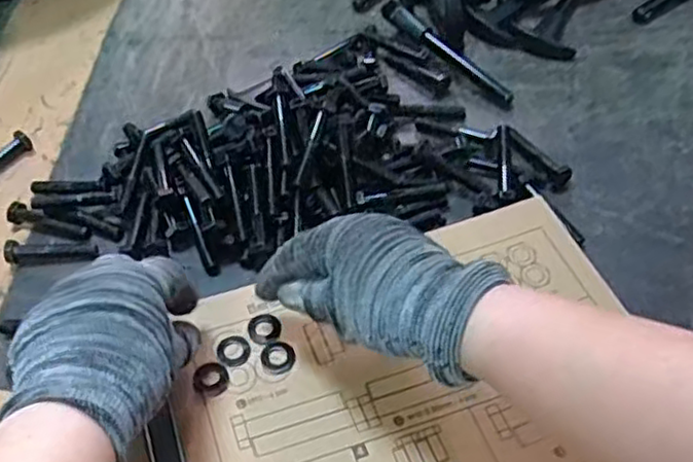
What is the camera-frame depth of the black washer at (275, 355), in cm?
40.3
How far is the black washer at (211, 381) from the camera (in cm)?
39.6
